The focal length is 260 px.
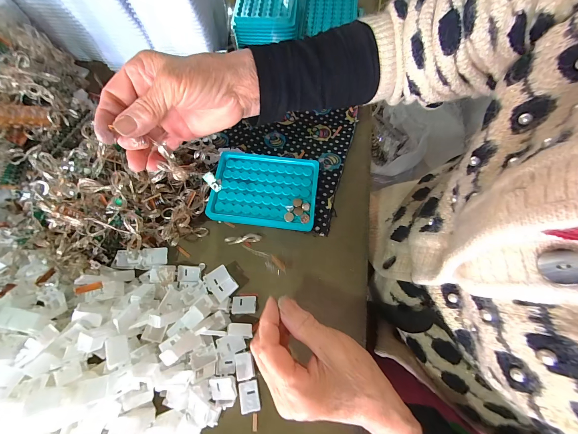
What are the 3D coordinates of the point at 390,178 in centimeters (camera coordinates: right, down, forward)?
(42.4, -16.2, 107.8)

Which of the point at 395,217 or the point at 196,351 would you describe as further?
the point at 395,217

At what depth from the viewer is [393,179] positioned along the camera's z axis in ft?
3.56

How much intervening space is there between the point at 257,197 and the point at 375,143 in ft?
2.74

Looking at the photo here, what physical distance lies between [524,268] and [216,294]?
26.4 centimetres

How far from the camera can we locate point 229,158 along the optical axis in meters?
0.35

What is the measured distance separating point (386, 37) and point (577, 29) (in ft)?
0.52

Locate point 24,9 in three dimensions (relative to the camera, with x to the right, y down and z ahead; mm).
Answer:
(-395, -310, 384)

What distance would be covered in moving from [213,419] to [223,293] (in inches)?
4.56

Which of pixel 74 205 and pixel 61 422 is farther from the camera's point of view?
pixel 74 205

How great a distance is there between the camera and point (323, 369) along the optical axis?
0.19m

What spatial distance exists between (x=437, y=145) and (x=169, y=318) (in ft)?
4.16

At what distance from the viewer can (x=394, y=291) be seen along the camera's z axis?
331 millimetres

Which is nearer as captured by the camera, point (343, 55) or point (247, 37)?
point (343, 55)

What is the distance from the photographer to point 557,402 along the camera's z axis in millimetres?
153

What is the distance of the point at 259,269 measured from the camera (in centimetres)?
31.5

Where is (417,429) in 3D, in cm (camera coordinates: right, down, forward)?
(9.9, 16.5, 19.9)

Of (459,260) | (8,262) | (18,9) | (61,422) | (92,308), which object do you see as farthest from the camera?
(18,9)

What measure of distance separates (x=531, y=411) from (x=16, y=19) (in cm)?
72.6

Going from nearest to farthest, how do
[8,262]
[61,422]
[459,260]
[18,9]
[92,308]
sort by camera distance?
1. [459,260]
2. [61,422]
3. [92,308]
4. [8,262]
5. [18,9]

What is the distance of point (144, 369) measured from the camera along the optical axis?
23.5 centimetres

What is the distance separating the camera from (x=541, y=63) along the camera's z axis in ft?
0.57

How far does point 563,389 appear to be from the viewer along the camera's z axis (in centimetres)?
14.8
